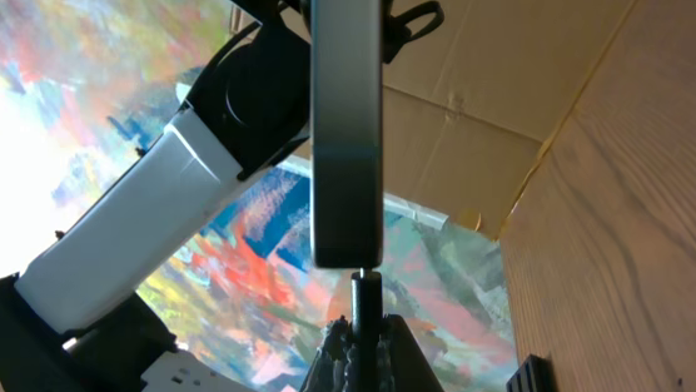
pixel x=567, y=347 depth (from camera): 0.417 meters
sensor-to-pixel x=247, y=312 distance: 1.032 meters
measured distance pixel x=19, y=164 to pixel x=567, y=347: 1.232 meters
pixel x=660, y=331 observed depth: 0.306 meters
